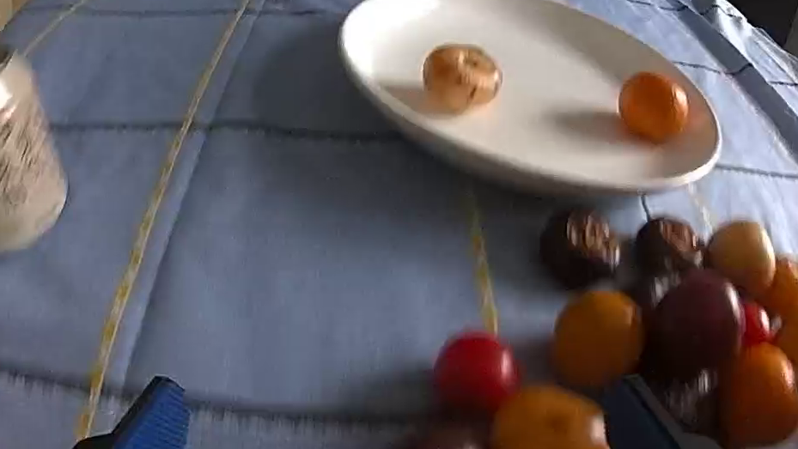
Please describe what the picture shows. A white plate holding two small round items rests on a blue cloth with dark and yellow lines, beside a cluster of colourful round items, with part of a can at the left edge and gripper fingers at the bottom.
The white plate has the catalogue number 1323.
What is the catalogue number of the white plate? The catalogue number of the white plate is 1323.
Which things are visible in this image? Plate, round fruit-like items, can, cloth, gripper fingers
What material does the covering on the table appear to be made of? Woven fabric
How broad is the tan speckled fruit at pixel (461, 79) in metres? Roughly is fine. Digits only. 0.05
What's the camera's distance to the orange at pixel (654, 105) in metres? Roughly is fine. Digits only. 0.30
